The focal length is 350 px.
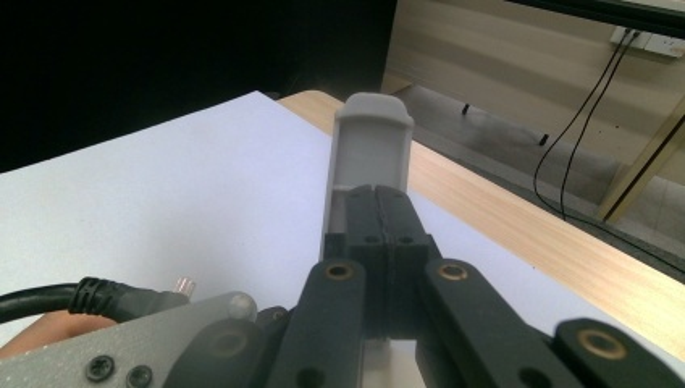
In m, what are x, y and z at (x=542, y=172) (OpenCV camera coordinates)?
(0.870, -0.098, 1.509)

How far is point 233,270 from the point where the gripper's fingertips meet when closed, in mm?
181

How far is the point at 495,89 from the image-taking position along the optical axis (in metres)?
1.311

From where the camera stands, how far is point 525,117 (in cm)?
128.8

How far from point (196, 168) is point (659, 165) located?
1.367 m

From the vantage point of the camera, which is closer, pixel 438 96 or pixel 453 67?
pixel 453 67

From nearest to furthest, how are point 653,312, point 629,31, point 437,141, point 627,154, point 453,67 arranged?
point 653,312
point 629,31
point 627,154
point 453,67
point 437,141

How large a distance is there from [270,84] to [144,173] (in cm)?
62.4

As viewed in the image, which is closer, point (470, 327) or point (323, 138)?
point (470, 327)

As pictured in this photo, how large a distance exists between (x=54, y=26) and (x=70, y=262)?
1.492ft

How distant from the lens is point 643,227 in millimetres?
1288

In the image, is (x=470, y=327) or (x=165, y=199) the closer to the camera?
(x=470, y=327)

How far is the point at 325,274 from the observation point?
0.229ft

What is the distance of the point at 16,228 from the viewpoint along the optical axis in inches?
11.10

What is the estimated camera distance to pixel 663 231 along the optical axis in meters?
1.274

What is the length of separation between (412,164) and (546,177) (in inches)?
52.60

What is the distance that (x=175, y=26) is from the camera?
0.651 metres

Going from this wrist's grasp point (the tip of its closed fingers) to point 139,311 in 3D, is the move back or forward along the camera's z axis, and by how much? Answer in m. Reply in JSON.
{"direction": "back", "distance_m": 0.037}

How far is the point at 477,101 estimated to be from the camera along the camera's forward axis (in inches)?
54.28

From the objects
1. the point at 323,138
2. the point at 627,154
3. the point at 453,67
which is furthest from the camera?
the point at 453,67

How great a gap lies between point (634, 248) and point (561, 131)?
47.5cm

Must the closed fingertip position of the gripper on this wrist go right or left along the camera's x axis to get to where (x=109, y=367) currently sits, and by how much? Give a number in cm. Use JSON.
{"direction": "left", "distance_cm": 4.5}

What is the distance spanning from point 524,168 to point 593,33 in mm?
627

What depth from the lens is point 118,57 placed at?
602 mm

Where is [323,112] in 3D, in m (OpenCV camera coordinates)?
(-0.024, -0.115, 0.488)

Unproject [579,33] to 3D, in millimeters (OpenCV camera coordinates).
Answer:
(729, -495, 1064)

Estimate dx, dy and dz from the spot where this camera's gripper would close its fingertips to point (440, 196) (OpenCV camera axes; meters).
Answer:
(0.096, -0.007, 0.258)
